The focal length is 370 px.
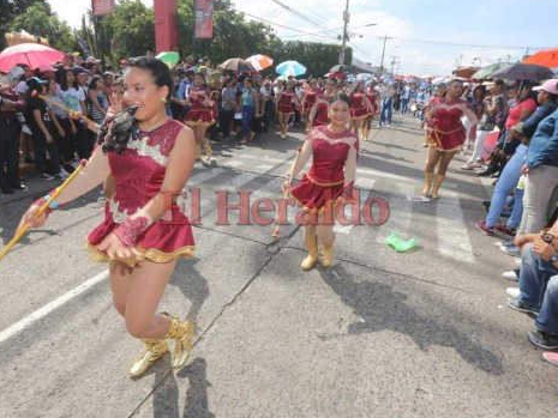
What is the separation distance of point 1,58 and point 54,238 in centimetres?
323

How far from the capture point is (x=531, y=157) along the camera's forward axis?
433 centimetres

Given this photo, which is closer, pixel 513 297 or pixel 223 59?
pixel 513 297

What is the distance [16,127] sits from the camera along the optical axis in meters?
5.79

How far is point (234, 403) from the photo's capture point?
2.39 m

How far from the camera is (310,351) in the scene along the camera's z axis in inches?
114

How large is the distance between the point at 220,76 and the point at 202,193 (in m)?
6.51

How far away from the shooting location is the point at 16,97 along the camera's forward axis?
6.02 m

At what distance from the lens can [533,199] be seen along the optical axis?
4.42 m

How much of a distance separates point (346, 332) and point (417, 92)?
35.9 m

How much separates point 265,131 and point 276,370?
12.4 metres

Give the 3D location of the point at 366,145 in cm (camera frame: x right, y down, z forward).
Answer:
(306, -223, 1281)

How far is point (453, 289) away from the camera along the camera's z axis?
13.1ft

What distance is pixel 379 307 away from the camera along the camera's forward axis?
3560 millimetres

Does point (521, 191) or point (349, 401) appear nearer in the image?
point (349, 401)

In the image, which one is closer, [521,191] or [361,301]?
[361,301]

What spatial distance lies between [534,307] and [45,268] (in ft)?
16.4

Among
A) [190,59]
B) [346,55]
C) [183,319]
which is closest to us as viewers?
[183,319]

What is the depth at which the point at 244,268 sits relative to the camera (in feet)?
13.5

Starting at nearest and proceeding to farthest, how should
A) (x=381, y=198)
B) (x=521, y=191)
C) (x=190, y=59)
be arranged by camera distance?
(x=521, y=191)
(x=381, y=198)
(x=190, y=59)

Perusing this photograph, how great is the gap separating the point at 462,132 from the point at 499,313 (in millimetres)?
3991

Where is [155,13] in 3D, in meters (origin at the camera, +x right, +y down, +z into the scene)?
(-9.60, -15.20, 28.17)

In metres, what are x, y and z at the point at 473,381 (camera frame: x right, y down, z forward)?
(1.42, 1.26, 2.70)
